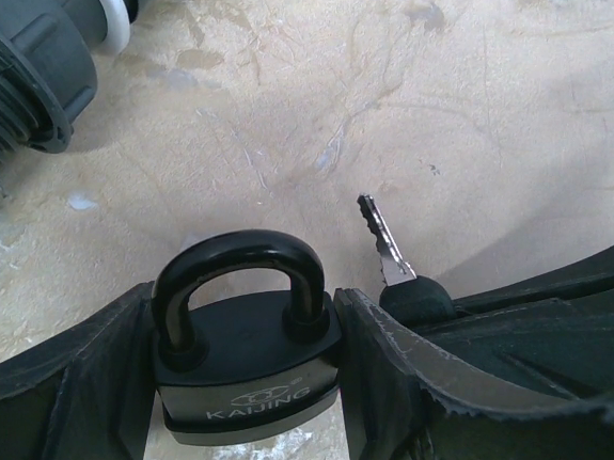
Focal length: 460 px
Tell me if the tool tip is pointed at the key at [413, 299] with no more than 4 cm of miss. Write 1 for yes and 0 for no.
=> 0
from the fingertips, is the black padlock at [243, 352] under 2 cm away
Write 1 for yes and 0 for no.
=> 0
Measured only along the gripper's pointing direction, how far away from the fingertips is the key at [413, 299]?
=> Estimated 1.1 cm.
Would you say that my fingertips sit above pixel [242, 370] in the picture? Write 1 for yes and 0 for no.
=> 1.
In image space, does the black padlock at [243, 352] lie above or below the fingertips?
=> The black padlock at [243, 352] appears below the fingertips in the image.
